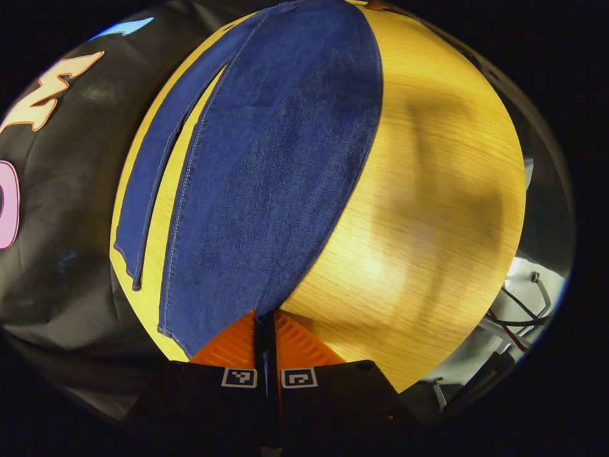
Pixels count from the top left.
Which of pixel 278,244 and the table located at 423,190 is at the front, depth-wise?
table located at 423,190
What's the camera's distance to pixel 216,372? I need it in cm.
5.8
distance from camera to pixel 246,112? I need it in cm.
16.4
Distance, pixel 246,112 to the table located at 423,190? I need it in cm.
17.4
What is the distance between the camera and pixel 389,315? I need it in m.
0.107
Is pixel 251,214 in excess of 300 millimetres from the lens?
Nope.
